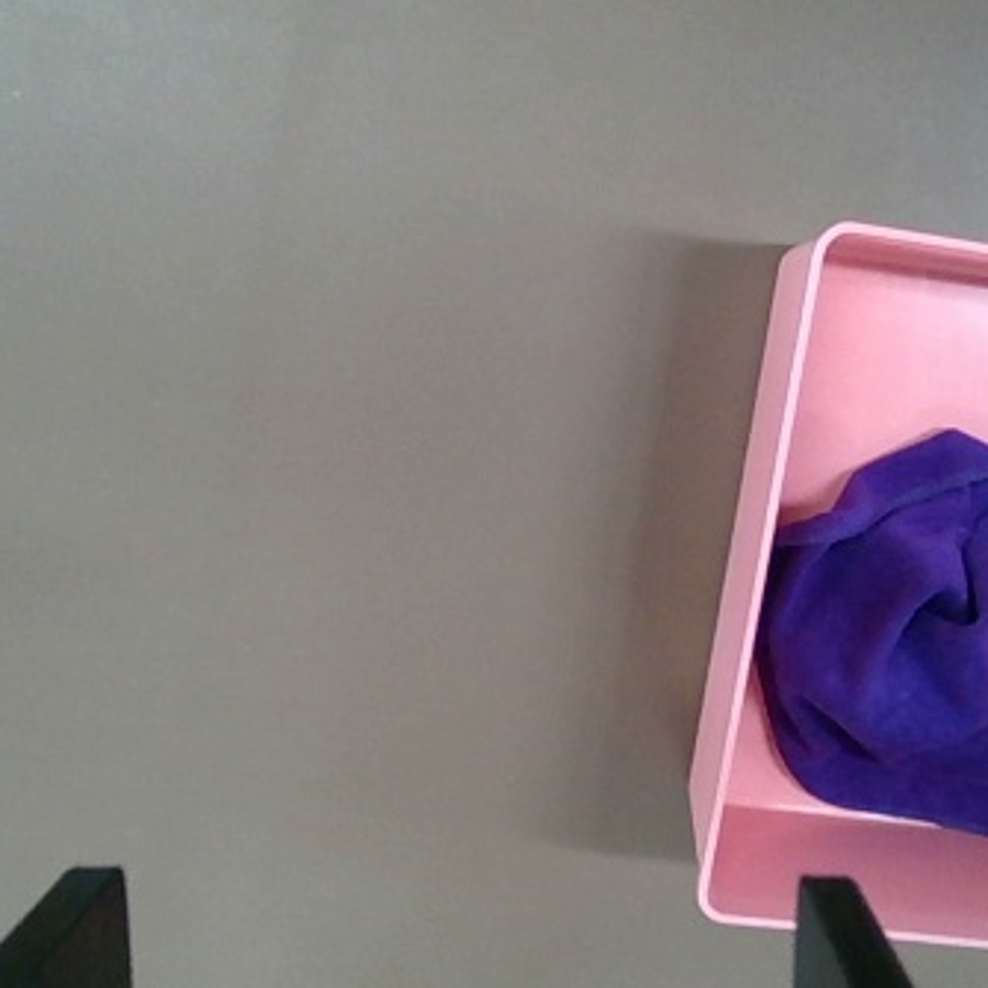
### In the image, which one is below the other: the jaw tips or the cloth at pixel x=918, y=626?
the jaw tips

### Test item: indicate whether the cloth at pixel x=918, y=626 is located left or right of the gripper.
right

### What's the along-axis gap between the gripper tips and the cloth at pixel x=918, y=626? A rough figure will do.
around 16in

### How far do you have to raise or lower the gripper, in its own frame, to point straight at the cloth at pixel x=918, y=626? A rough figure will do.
down: 2in

